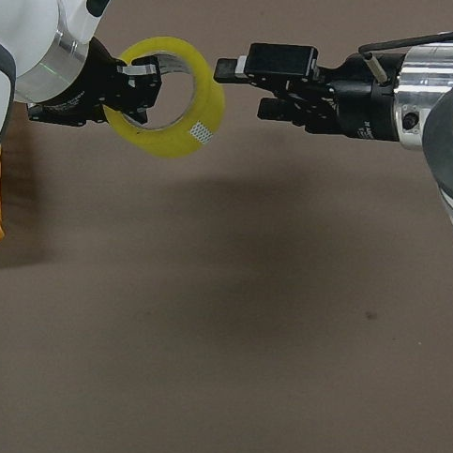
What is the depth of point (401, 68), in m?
0.510
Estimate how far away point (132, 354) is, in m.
0.836
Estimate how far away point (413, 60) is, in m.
0.511
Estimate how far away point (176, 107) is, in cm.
86.2
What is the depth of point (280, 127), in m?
0.854
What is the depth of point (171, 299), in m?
0.839
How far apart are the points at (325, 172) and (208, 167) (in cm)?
15.6
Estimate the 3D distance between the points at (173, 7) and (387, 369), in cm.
55.9
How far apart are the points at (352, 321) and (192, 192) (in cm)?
26.8
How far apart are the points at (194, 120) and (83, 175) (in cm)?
29.9
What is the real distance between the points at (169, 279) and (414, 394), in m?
0.350
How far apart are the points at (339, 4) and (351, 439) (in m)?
0.573
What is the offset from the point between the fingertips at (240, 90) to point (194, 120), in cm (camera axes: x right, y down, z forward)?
-4.3, 3.1, -1.7
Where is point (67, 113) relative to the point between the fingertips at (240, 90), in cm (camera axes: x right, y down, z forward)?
-14.3, 3.1, -8.6
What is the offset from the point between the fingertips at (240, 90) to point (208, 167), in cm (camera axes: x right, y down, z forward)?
-4.8, 7.3, 22.7
